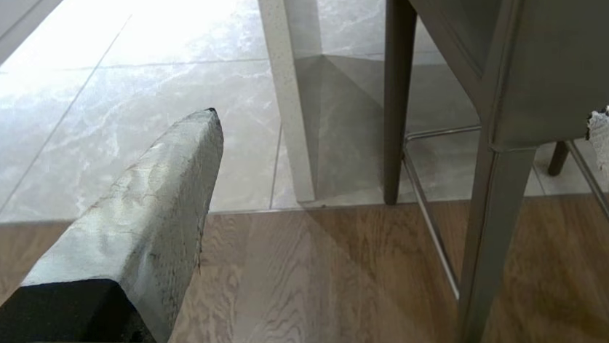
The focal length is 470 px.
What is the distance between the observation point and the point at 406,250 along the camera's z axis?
36.51 inches

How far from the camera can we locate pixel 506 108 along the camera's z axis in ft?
1.115

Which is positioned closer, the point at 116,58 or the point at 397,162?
the point at 397,162

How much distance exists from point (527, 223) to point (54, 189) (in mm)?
1046

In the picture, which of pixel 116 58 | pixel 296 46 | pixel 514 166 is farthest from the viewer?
pixel 116 58

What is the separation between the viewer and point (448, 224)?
953 millimetres

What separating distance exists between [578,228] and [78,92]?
1335 mm

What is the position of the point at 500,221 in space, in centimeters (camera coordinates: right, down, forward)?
(18.6, 4.8, 43.2)

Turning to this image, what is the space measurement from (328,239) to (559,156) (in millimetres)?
533

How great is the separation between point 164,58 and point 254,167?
0.588 metres

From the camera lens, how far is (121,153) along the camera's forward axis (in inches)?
47.82

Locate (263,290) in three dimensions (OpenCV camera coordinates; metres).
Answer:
(-0.073, 0.220, 0.910)

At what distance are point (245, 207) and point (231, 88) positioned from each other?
0.445 m

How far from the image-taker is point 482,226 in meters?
0.438

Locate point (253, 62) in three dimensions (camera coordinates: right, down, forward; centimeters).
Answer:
(-14.8, -32.8, 143.7)

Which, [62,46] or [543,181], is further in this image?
[62,46]

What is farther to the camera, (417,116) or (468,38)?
(417,116)

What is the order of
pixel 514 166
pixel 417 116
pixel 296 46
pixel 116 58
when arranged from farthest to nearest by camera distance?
pixel 116 58 → pixel 417 116 → pixel 296 46 → pixel 514 166

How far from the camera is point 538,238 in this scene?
90.4 centimetres

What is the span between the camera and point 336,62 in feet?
4.579

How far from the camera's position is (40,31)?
169.5 centimetres

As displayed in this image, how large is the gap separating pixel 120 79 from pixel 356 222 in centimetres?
87.4

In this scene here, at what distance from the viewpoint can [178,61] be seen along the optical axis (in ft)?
4.863
